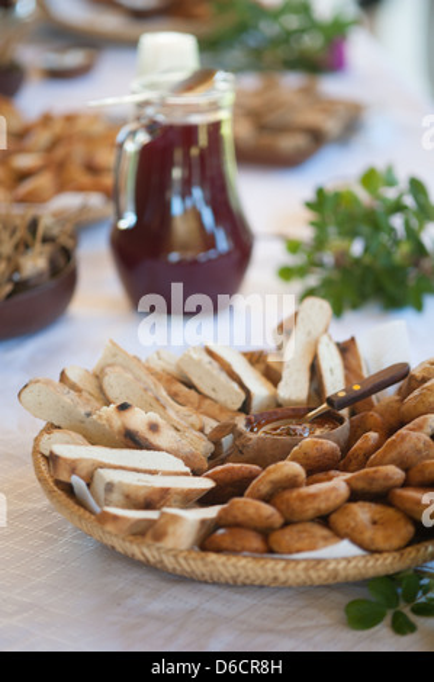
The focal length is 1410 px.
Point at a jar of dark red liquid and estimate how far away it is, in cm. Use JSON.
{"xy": [179, 195], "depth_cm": 134.1}
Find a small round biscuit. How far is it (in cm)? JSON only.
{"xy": [373, 526], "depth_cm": 96.8}
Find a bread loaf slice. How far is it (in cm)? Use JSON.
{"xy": [111, 460], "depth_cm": 101.2}
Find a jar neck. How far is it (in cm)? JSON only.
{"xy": [185, 103], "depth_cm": 131.3}
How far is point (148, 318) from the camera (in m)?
1.406
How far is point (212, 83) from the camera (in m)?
1.306
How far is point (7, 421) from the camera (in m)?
1.233
